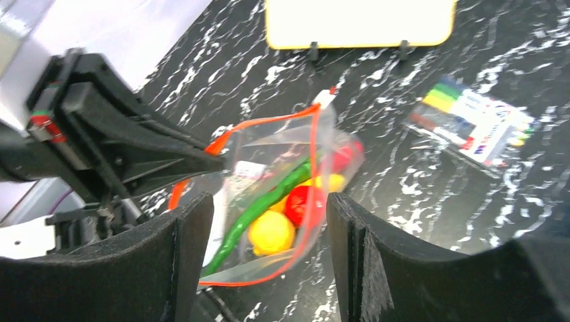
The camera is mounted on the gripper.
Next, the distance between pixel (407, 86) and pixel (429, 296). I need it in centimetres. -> Roughly 46.7 cm
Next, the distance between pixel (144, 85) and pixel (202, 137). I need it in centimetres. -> Roughly 21.3 cm
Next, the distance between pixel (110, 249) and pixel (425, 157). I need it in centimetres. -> Roughly 43.2 cm
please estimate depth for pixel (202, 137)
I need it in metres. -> Roughly 0.551 m
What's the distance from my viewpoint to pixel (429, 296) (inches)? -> Roughly 2.2 in
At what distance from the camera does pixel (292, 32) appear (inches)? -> Roughly 19.9 in
